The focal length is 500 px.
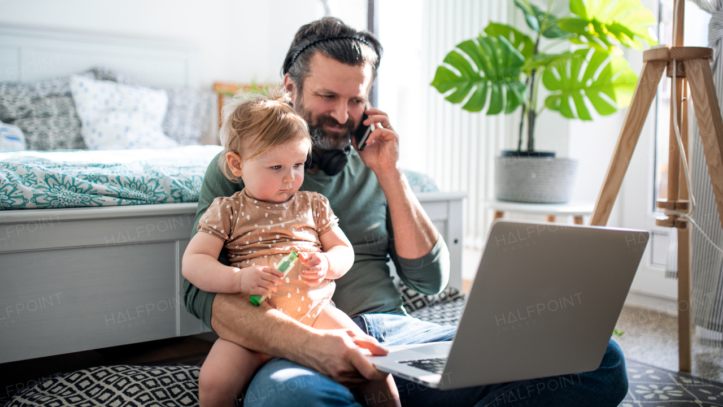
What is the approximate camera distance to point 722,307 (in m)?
1.68

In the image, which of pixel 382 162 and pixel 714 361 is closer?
pixel 382 162

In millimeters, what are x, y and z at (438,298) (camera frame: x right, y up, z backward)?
(265, -327, -1702)

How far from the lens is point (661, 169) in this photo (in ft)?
8.04

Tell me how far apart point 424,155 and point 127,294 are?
2.66 meters

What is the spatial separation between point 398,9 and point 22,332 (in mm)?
3103

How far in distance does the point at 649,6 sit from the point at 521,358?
2.28 m

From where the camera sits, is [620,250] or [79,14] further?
[79,14]

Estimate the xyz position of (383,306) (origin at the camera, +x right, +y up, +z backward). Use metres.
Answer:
(0.05, -0.22, -1.07)

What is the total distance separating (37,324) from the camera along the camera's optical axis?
3.48 feet

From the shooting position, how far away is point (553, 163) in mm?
2133

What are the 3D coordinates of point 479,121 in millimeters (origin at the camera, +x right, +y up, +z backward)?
(753, 522, -3168)

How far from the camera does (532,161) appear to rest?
7.03 feet

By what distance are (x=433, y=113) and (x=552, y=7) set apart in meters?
1.06

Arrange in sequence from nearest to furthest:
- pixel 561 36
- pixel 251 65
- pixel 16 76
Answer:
pixel 561 36 < pixel 16 76 < pixel 251 65

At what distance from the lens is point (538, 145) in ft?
9.47

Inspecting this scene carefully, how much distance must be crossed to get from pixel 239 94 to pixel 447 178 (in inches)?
99.2

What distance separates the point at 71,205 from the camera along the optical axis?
1.11 meters

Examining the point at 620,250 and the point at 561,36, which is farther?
the point at 561,36

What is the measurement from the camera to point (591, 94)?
2.11 metres

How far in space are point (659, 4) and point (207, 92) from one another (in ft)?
8.49

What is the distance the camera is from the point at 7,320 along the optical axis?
3.37 feet

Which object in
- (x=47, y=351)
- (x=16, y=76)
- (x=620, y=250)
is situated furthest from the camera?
(x=16, y=76)
